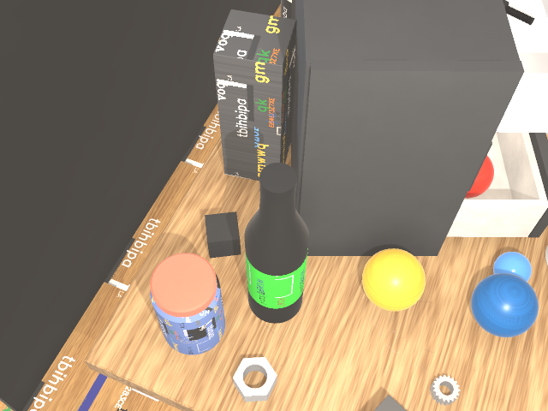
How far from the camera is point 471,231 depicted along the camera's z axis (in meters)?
0.727

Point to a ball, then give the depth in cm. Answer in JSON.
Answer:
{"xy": [504, 305], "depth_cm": 63.7}

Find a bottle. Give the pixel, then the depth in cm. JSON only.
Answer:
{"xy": [276, 247], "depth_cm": 56.2}

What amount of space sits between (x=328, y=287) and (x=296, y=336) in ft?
0.226

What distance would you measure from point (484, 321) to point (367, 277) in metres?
0.125

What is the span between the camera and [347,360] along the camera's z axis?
669mm

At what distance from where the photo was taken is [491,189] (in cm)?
77.0

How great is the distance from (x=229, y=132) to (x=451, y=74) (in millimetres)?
299

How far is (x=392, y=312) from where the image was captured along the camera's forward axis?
2.291ft

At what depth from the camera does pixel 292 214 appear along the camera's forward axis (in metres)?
0.543

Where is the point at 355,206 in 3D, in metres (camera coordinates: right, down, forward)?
(0.083, 0.001, 0.647)

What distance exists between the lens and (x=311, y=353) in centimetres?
67.3

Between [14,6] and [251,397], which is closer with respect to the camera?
[251,397]

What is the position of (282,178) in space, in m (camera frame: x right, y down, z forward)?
(0.007, -0.022, 0.512)

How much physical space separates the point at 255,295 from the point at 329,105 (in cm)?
22.6

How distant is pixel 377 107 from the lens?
52.0 centimetres

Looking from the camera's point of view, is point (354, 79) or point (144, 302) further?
point (144, 302)

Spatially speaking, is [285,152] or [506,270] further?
[285,152]

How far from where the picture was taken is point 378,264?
2.174 ft
